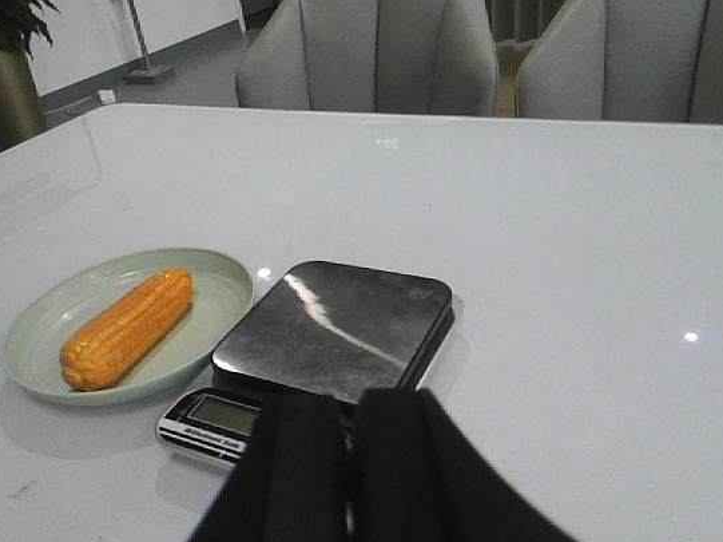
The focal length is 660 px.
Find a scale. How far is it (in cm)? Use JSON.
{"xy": [338, 331], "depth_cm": 45.1}
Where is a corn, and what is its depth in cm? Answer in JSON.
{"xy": [110, 344], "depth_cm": 47.2}
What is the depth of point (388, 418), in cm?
10.3
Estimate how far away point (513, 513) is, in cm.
7.7
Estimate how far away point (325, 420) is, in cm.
10.2
